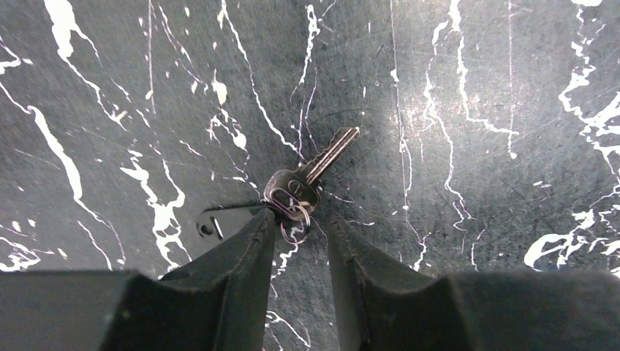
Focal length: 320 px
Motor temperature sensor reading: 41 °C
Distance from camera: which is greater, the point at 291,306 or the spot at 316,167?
the point at 291,306
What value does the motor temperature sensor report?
41 °C
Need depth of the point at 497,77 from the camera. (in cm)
11.4 centimeters
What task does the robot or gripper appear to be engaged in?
The gripper appears to be picking up or putting down a set of keys.
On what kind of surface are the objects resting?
A dark, marble-patterned surface with white veins.
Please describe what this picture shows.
The picture shows two dark gripper fingers close to a metal key and a dark tag joined by a ring, on a dark surface with white veining.
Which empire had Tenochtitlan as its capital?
Tenochtitlan was the capital of the Aztec Empire.
